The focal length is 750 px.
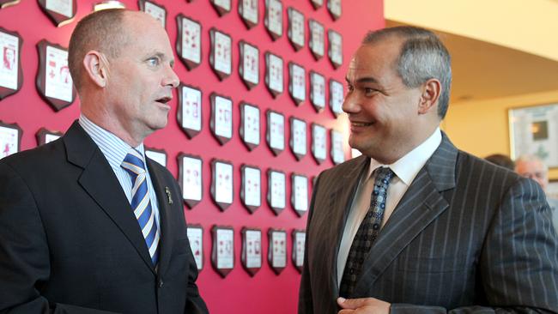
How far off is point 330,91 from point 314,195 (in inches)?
88.5

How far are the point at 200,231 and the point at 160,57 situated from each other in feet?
4.65

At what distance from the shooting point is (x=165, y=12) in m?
3.30

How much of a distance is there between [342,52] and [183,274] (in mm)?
2968

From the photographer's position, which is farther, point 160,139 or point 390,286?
point 160,139

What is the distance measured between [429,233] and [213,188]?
5.67 ft

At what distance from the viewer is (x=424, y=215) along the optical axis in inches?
75.0

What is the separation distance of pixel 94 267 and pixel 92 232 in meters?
0.08

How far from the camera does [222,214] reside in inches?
140

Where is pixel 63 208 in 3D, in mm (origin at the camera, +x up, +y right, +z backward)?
(-124, -515, -1780)

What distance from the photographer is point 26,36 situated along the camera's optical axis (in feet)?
8.68

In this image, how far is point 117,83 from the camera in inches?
80.0

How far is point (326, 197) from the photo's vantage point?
2.22m

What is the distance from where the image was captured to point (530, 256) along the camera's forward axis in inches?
69.1

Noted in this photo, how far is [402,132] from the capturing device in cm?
201

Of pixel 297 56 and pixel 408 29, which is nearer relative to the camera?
pixel 408 29

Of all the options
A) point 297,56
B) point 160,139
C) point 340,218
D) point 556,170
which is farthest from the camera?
point 556,170

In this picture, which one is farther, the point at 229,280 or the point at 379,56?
the point at 229,280

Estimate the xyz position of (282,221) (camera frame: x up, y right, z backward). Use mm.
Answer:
(-346, 21, -3982)

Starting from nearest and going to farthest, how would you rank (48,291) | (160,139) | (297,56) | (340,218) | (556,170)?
(48,291)
(340,218)
(160,139)
(297,56)
(556,170)

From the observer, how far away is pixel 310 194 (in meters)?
4.25

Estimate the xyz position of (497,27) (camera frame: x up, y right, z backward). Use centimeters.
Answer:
(112, 189, -645)

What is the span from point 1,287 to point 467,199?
3.73ft
